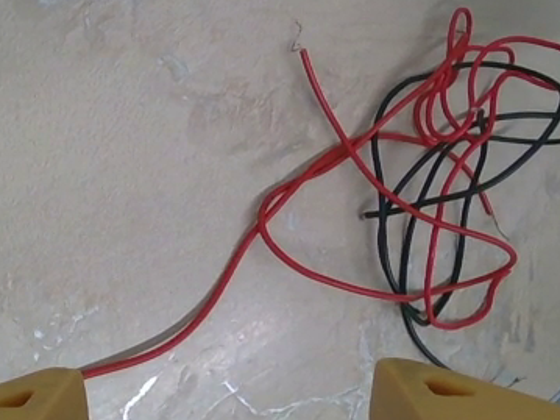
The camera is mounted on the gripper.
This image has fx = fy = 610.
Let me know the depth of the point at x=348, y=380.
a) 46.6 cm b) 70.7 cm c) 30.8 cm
c
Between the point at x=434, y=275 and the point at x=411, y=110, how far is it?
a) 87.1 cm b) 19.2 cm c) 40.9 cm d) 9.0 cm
d
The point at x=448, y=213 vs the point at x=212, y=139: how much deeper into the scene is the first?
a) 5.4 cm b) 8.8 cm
b
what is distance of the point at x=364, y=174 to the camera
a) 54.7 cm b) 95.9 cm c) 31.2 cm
c
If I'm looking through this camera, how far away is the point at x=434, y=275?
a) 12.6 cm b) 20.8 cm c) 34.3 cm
c
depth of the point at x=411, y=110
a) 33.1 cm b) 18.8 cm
a
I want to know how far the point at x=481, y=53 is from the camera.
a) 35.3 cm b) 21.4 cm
a
